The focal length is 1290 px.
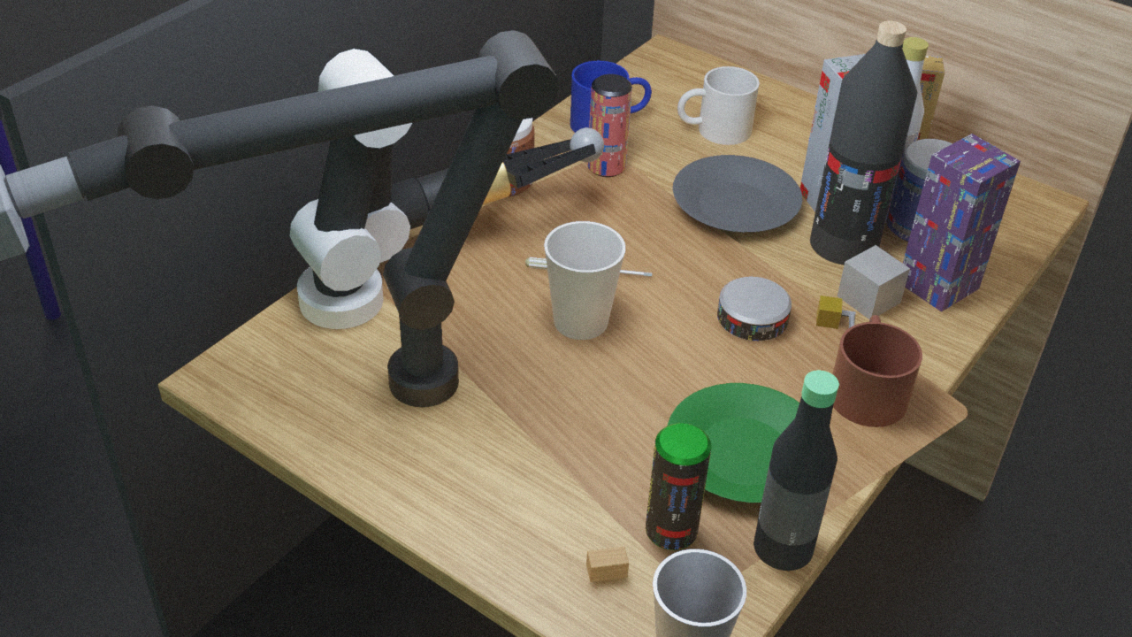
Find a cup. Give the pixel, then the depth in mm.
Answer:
[579,288], 1437 mm

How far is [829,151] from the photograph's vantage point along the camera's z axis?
61.28 inches

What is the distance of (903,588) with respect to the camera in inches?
79.21

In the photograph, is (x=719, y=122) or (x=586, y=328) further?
(x=719, y=122)

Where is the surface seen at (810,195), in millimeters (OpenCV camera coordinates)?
(324, -164, 1705)

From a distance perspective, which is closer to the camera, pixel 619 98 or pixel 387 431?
pixel 387 431

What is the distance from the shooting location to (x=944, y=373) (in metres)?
1.480

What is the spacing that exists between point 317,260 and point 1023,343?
1089mm

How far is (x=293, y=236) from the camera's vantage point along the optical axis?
4.848ft

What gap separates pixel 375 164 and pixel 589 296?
0.279m

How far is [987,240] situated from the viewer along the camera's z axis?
60.20 inches

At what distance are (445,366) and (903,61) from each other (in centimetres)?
62.3

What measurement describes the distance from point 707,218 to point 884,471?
45.3 centimetres

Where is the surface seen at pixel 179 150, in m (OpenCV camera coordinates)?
(-0.344, -0.149, 1.143)

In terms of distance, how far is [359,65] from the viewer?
136.0 centimetres

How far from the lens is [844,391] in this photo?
1.404 m

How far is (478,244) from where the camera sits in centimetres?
162.9

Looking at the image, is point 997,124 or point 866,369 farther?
point 997,124

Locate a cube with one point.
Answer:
[829, 311]
